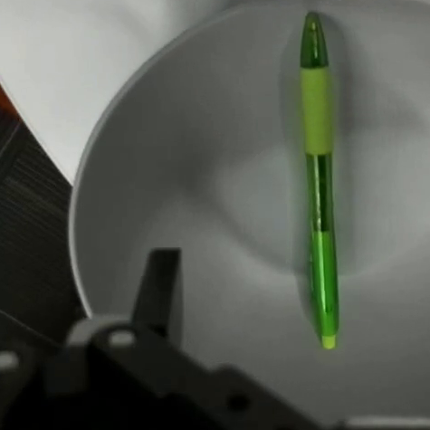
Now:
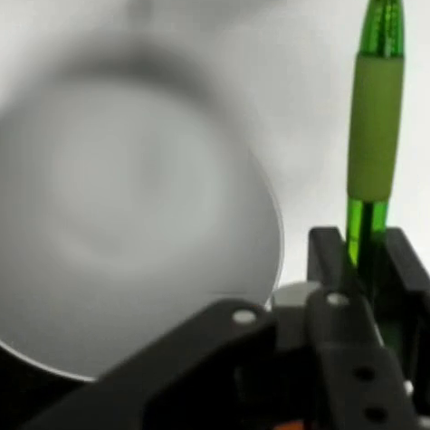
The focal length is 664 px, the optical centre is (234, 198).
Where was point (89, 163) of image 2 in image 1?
[273, 141]
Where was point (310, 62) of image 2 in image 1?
out of view
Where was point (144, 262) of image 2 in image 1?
[355, 276]
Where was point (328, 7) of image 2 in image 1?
out of view
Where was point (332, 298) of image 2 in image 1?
on the gripper
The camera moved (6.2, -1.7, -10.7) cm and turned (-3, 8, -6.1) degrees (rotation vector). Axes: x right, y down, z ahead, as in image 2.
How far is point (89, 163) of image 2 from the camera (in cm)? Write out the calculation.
In image 1: (273, 141)
Lens distortion: small
Corrected for the turn = (273, 141) rotated by (3, -8, 6.1) degrees = (188, 105)
Parallax in x = 188 − 89 = 99 px
Pixels from centre = 188 − 234 = -46 px
Depth = (focal length × move right − pixels from centre × move ahead) ÷ parallax = (664 × 6.2 − (-46) × (-10.7)) ÷ 99 = (4116.8 − 492.2) ÷ 99 = 3624.6 ÷ 99 = 36.6 cm
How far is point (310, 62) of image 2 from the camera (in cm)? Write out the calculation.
In image 1: out of view, so can't triangulate
Depth ≈ 35.2 cm
